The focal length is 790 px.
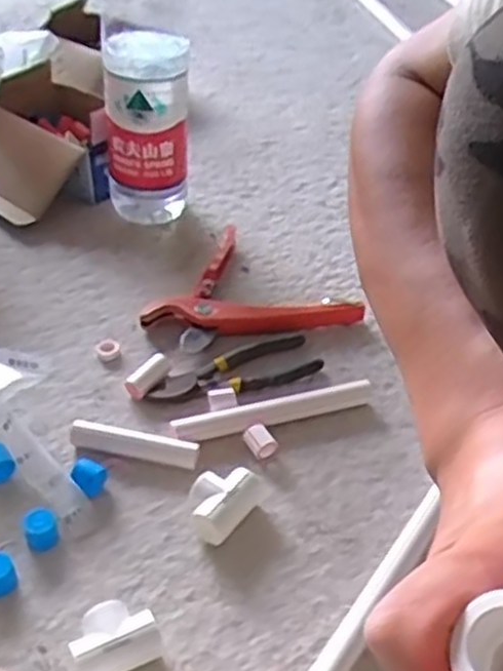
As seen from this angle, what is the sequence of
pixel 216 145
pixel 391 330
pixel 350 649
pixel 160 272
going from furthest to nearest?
pixel 216 145 > pixel 160 272 > pixel 350 649 > pixel 391 330

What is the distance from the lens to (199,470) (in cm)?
62.5

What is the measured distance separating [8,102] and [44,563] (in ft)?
2.069

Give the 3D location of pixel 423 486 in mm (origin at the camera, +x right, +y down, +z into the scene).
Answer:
(136, 120, 626)

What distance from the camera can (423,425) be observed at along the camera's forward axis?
1.055 feet

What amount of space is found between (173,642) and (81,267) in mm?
427

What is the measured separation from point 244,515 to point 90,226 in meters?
0.438

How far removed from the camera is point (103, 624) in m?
0.506

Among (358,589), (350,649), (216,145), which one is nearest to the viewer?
(350,649)

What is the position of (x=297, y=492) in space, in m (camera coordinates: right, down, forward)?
(0.036, 0.124, 0.621)

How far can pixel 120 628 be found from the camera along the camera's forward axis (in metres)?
0.507

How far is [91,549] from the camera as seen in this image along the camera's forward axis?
574 millimetres

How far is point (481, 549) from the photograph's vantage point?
215 millimetres

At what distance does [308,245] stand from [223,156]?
23.0cm

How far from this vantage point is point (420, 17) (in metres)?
1.529

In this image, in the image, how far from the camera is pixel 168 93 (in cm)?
79.8

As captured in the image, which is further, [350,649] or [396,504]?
[396,504]

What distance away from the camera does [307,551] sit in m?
0.583

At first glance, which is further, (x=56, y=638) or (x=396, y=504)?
(x=396, y=504)

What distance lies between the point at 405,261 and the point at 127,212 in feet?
2.027

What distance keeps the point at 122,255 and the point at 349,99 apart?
0.508 metres

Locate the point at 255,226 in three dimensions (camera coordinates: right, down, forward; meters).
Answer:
(0.004, -0.126, 0.906)

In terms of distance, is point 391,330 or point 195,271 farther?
point 195,271
